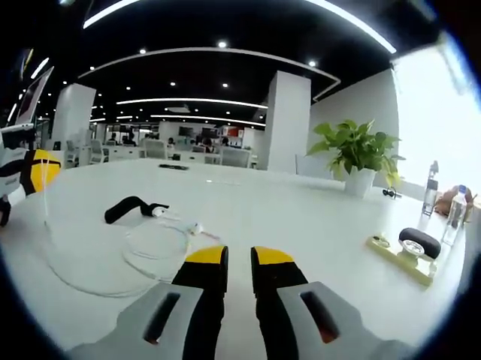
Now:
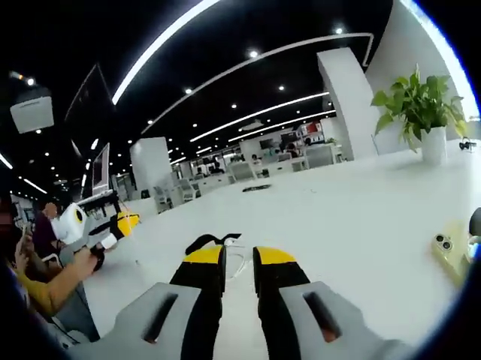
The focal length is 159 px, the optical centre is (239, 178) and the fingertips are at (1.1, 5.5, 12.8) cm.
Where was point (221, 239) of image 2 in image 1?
[149, 206]
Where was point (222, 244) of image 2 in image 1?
[151, 212]
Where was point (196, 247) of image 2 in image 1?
[120, 211]
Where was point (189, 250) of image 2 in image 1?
[111, 214]
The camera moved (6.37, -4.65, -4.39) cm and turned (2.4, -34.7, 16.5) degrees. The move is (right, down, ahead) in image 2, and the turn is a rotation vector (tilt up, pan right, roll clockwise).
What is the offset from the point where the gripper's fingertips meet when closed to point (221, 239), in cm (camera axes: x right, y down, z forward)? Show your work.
Match in image 1: (149, 206)
Lens distortion: too large to triangulate
Estimated depth: about 29.9 cm
Right of the camera: about -3.6 cm
Down from the camera: about 12.2 cm
From the fingertips = (right, down, depth) - fingertips = (-3.6, 12.2, 29.9) - (1.1, 5.5, 12.8) = (-4.7, 6.7, 17.1) cm
If I closed now, would that point be between the fingertips? no
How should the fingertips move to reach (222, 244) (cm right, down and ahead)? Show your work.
Match in image 1: (151, 212)
Lens distortion: too large to triangulate
Estimated depth: about 28.3 cm
Right of the camera: about -3.1 cm
Down from the camera: about 12.5 cm
From the fingertips = (right, down, depth) - fingertips = (-3.1, 12.5, 28.3) - (1.1, 5.5, 12.8) = (-4.2, 7.0, 15.5) cm
If I closed now, would that point be between the fingertips? no
